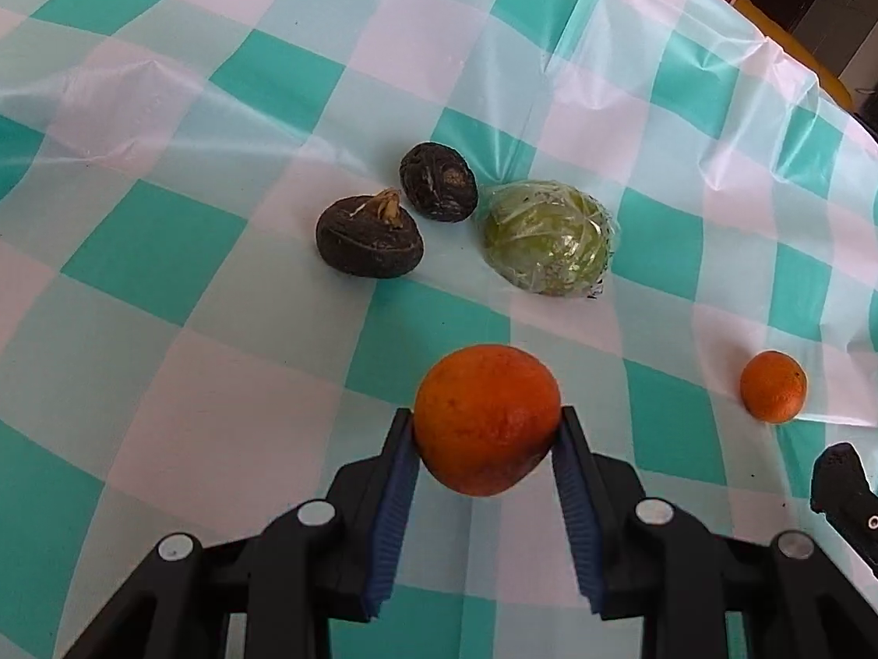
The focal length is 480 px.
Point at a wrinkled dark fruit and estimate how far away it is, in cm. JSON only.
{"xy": [440, 184], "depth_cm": 21.1}
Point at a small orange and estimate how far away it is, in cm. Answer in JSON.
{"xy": [488, 402], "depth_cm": 10.6}
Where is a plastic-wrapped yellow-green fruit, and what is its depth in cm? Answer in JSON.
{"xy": [548, 237], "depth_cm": 20.7}
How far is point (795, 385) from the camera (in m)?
0.218
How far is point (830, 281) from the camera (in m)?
0.282
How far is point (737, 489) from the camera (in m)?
0.193
